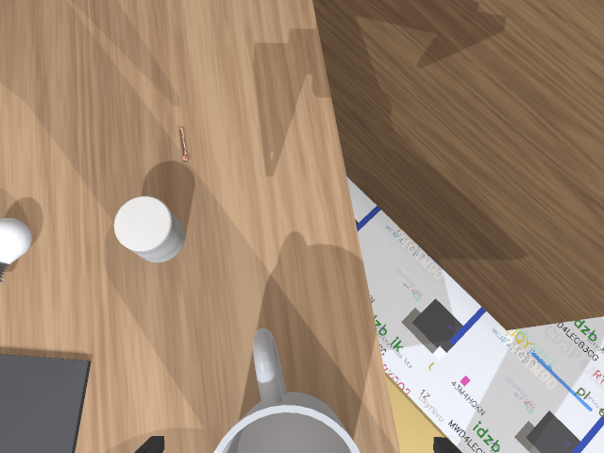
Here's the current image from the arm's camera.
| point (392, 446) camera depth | 298 millimetres |
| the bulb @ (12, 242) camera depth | 307 millimetres |
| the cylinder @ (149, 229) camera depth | 294 millimetres |
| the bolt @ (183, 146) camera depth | 345 millimetres |
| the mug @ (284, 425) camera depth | 297 millimetres |
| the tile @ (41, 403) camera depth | 299 millimetres |
